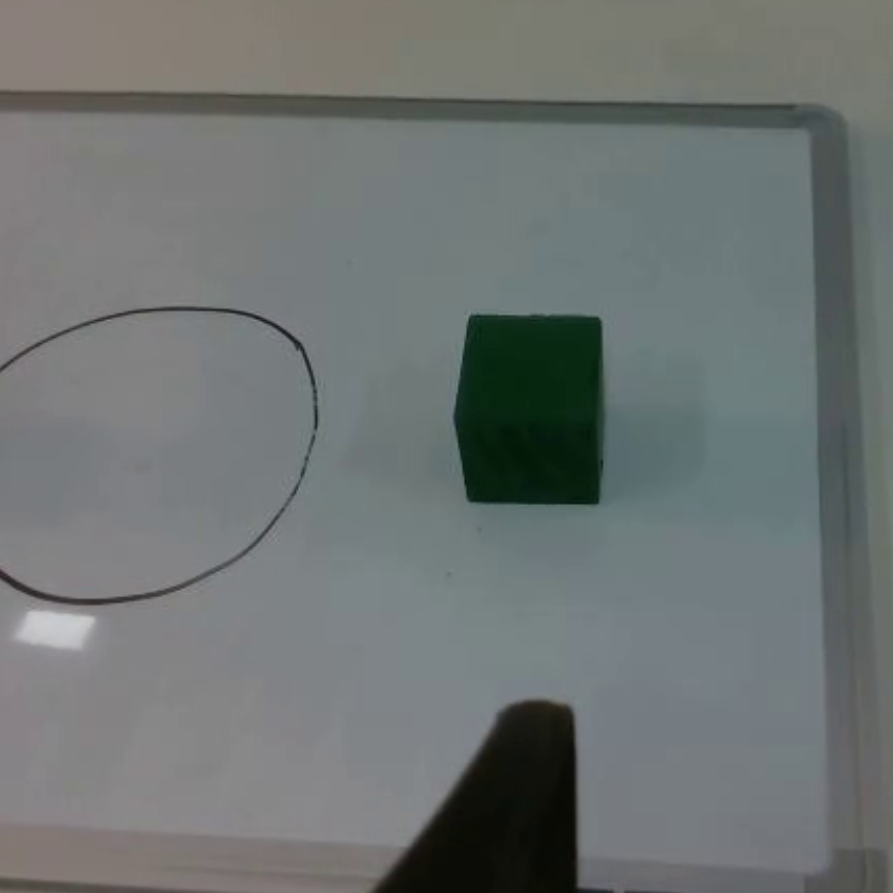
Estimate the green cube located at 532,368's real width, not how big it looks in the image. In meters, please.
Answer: 0.050 meters
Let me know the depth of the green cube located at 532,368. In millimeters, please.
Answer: 446 millimeters
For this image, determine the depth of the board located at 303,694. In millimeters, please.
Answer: 427 millimeters
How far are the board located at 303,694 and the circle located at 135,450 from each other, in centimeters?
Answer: 13.6 centimeters
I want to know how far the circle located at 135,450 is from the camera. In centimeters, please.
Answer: 49.8 centimeters
